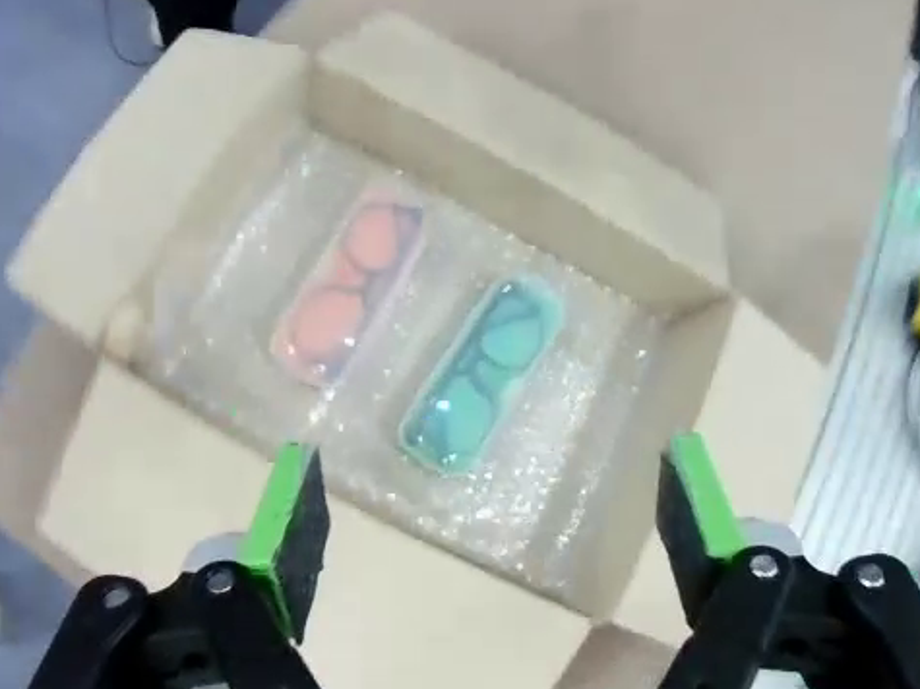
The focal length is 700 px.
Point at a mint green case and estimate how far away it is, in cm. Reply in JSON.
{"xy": [512, 328], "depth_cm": 51.4}
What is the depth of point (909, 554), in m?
0.718
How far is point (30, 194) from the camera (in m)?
1.332
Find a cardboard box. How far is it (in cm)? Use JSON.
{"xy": [413, 620], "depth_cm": 38.7}
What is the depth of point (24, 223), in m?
1.314
